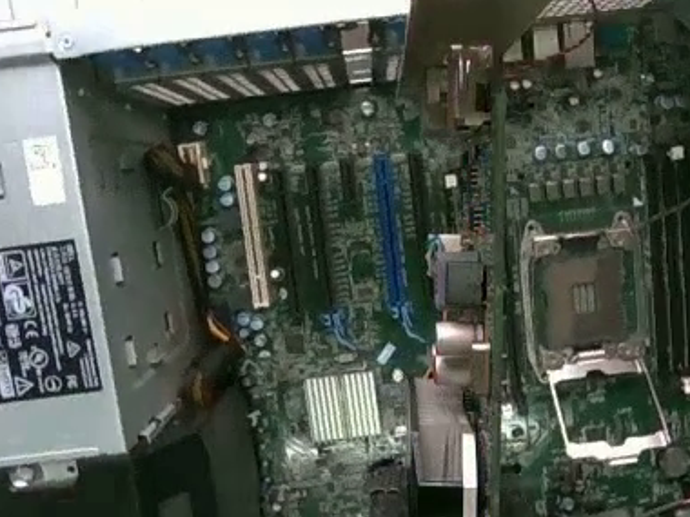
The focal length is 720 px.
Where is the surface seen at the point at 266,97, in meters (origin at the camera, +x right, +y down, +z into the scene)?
(-0.046, -0.096, 0.434)

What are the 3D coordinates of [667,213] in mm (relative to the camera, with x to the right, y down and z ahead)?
(199, -28, 427)

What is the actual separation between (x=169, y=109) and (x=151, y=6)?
0.152m

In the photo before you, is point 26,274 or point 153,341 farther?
point 153,341

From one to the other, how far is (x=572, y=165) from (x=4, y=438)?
1.097ft

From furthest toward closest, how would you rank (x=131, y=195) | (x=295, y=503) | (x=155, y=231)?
(x=295, y=503), (x=155, y=231), (x=131, y=195)

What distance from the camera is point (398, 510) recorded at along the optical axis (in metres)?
0.123

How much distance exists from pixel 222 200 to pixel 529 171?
0.186 m

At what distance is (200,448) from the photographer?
341 mm

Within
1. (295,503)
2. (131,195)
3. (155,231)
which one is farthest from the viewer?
(295,503)

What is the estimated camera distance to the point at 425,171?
433mm

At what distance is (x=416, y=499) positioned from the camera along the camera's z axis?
12.1 cm

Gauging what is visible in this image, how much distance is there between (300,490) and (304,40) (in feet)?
0.924

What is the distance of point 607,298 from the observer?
17.13 inches

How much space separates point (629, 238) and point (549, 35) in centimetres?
13.3

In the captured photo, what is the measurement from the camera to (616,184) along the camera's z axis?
1.393 feet

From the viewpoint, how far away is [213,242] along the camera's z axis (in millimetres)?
441

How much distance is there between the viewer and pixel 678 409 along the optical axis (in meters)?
0.441

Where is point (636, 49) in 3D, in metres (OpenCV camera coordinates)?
(0.176, -0.126, 0.420)

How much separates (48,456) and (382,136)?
0.817 ft

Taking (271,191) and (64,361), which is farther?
(271,191)

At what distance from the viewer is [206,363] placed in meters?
0.386

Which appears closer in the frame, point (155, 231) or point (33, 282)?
point (33, 282)
